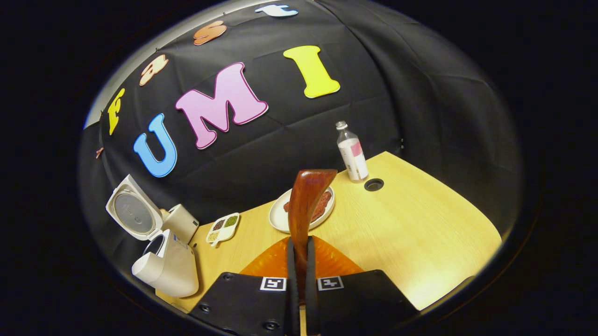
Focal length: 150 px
**Depth to the plate located at (280, 216), please.**
It's roughly 41.4 cm from the lens.

**Depth to the spot at pixel (194, 266), please.**
It's roughly 28.0 cm from the lens.

**Depth to the spot at pixel (337, 81), please.**
It's roughly 50.6 cm from the lens.

**Depth to the spot at pixel (184, 183), please.**
It's roughly 58.4 cm from the lens.

